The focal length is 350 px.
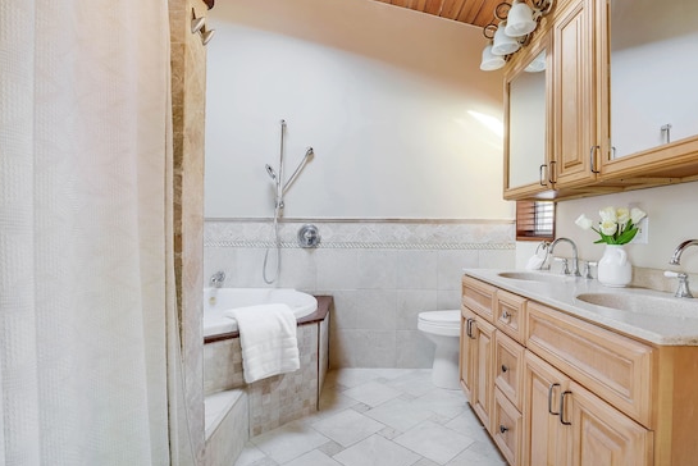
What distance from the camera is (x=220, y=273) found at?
278 centimetres

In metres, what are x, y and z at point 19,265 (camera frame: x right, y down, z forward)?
(-0.45, 0.05, 0.51)

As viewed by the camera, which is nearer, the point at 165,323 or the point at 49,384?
the point at 49,384

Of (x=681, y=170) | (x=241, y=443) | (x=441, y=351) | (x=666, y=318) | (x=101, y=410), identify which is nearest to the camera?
(x=101, y=410)

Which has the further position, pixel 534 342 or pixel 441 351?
pixel 441 351

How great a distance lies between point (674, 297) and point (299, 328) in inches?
67.1

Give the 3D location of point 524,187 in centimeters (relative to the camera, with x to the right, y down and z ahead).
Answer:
(103, -26, 202)

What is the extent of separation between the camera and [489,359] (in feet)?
5.52

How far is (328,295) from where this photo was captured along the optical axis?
2767mm

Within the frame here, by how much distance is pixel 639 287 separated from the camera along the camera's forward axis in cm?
151

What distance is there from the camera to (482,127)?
9.12ft

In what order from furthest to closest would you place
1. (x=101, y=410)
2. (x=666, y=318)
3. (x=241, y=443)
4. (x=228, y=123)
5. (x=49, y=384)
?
(x=228, y=123) > (x=241, y=443) > (x=666, y=318) > (x=101, y=410) > (x=49, y=384)

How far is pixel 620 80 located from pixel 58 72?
1.76m

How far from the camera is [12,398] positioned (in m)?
0.50

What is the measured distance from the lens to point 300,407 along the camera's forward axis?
1.98 m

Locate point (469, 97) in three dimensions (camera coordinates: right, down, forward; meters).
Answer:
(0.96, -1.07, 2.79)

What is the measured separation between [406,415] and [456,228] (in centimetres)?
142

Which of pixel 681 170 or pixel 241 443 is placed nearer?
pixel 681 170

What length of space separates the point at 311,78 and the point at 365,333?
2043mm

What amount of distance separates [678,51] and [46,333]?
1.90 m

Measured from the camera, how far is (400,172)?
2.79 meters

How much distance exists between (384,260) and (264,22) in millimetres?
2082

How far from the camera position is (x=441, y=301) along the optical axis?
274 cm
